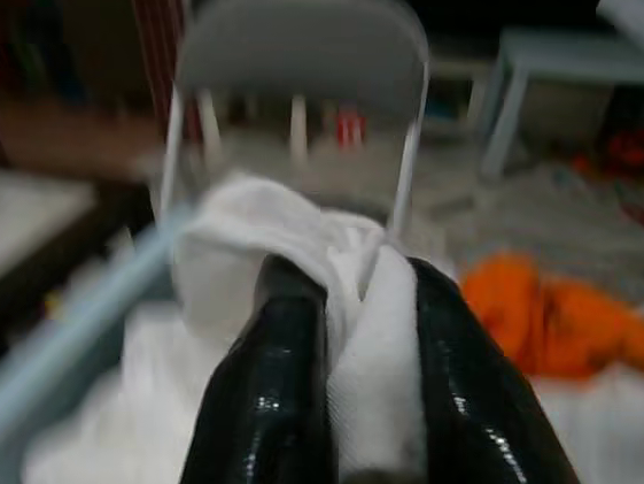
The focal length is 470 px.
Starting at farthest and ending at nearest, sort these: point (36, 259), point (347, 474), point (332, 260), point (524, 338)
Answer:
point (36, 259), point (524, 338), point (332, 260), point (347, 474)

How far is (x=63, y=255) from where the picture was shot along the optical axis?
775 mm

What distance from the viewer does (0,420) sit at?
240mm

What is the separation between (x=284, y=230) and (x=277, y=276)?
2.1 cm

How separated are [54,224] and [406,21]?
2.210 feet

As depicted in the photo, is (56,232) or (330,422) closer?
(330,422)

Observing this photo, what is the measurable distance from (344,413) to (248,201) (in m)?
0.06

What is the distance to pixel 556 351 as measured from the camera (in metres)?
0.21

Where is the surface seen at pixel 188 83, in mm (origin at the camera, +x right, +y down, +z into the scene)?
(-233, -278, 822)

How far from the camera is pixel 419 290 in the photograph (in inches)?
2.78

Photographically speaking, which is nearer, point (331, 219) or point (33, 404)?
point (331, 219)

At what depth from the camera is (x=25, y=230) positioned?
2.659 feet

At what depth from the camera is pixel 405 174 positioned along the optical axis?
70.3 centimetres

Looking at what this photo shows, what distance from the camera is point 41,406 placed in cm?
26.2

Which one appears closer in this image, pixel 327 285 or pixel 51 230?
pixel 327 285

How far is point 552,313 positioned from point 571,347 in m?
0.02

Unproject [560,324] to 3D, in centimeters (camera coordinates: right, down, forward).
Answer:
(11.9, 4.1, 22.8)

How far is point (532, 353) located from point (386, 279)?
0.16 m

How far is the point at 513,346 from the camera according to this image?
200mm

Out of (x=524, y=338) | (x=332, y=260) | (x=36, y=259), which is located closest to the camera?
(x=332, y=260)

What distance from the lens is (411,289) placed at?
0.07 metres

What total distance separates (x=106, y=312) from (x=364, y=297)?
273 millimetres

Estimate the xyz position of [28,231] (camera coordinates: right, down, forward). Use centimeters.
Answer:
(-50.8, -1.8, 80.8)
